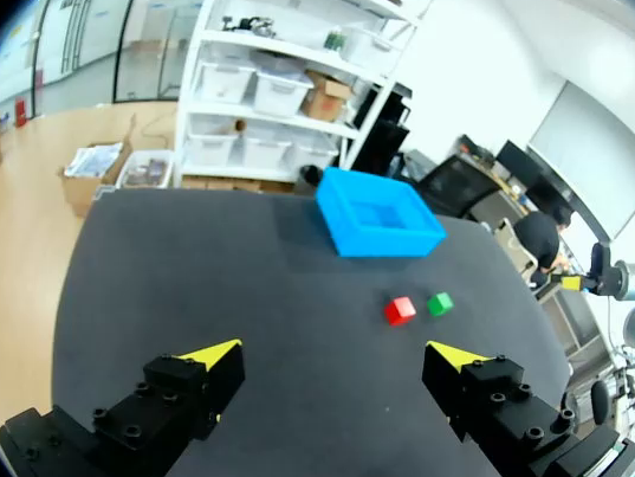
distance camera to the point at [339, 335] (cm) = 31
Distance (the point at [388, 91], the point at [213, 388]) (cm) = 163
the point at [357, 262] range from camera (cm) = 42
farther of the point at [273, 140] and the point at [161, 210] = point at [273, 140]
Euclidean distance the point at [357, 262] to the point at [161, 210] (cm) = 33
